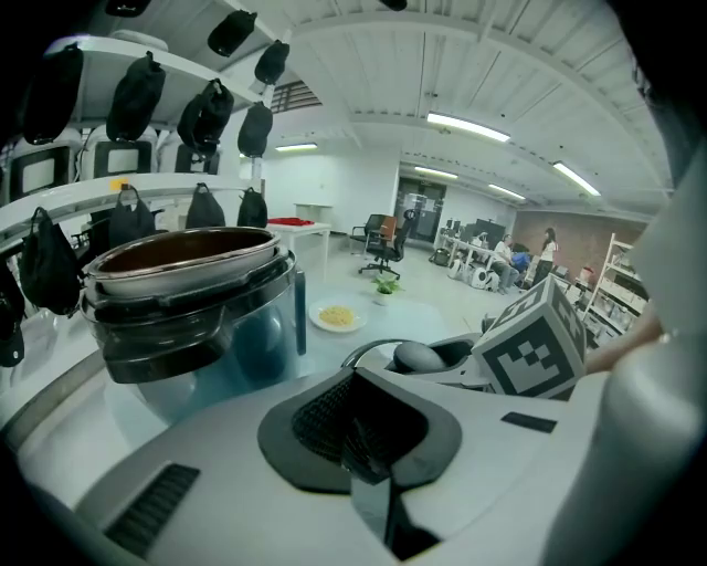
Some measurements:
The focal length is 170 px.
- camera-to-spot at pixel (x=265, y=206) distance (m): 0.7
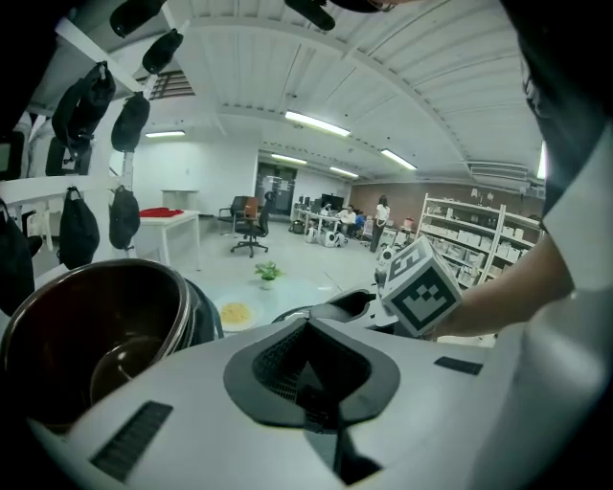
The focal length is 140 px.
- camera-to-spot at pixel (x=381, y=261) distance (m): 3.0
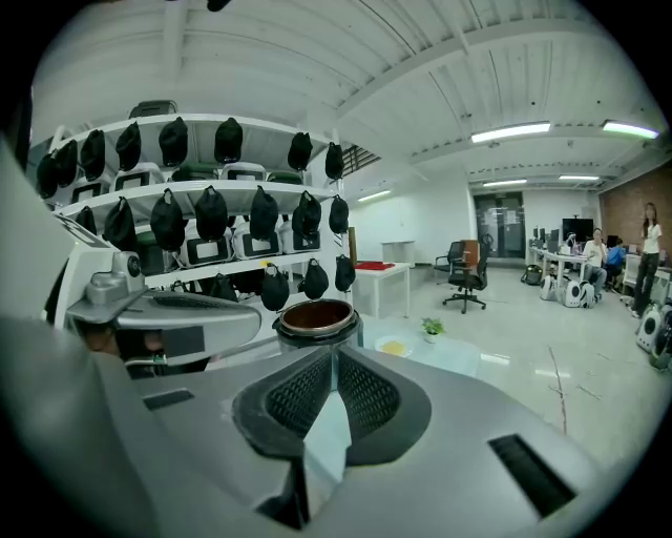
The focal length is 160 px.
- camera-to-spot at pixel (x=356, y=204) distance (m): 5.5
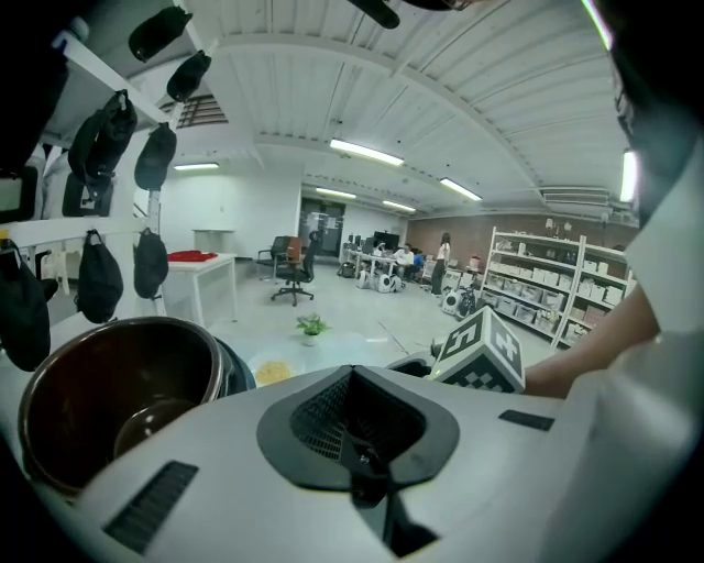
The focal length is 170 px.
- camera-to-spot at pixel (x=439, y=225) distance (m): 4.9
